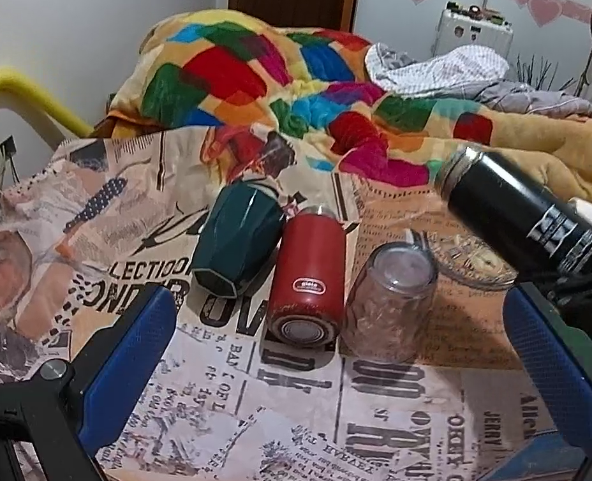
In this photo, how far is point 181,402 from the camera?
280 millimetres

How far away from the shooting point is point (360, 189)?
1.974 feet

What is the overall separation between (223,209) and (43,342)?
0.260 m

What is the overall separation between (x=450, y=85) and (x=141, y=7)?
1611 millimetres

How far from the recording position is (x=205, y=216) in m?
0.442

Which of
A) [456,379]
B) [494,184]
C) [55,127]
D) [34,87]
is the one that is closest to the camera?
[494,184]

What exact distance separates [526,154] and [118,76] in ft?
5.759

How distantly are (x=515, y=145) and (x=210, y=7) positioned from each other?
2.530m

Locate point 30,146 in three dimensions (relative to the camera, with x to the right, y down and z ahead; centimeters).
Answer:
(-99.9, -29.5, 118.2)

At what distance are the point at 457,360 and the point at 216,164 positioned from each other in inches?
17.87

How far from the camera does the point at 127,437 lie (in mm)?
253

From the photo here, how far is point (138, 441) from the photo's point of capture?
0.829ft

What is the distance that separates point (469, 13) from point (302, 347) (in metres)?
1.863

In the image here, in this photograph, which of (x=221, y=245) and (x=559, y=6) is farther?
(x=559, y=6)

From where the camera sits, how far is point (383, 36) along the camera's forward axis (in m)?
1.923

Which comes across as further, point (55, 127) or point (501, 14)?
point (501, 14)

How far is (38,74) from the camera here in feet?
3.602

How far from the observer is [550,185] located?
619 mm

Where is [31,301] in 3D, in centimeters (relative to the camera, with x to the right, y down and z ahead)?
(-31.1, 8.4, 38.1)

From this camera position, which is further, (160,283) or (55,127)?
(55,127)

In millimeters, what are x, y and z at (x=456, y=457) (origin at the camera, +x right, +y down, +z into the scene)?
(113, 170, 246)

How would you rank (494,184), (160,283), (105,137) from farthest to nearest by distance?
(105,137) → (160,283) → (494,184)

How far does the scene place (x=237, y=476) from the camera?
241 millimetres
